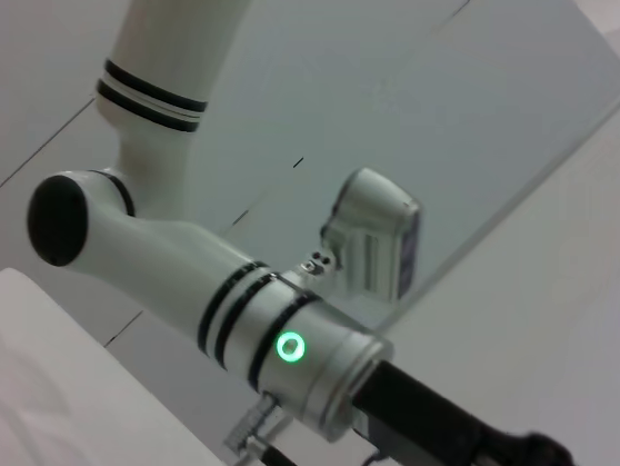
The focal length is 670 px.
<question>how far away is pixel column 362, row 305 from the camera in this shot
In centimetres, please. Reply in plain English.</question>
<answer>Relative to the camera, pixel column 362, row 305 sits at a depth of 125.4 cm.</answer>
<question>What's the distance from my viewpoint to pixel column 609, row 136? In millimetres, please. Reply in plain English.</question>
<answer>The camera sees pixel column 609, row 136 at a depth of 1191 mm.</answer>
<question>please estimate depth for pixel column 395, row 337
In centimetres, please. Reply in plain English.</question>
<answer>Pixel column 395, row 337 appears at a camera distance of 120.1 cm.</answer>
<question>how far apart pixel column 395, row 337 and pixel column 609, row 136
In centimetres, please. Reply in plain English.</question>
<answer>The 3D distance between pixel column 395, row 337 and pixel column 609, row 136 comes to 51.2 cm.</answer>
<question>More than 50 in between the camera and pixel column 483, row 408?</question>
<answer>no</answer>
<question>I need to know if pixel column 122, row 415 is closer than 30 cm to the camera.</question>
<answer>no</answer>
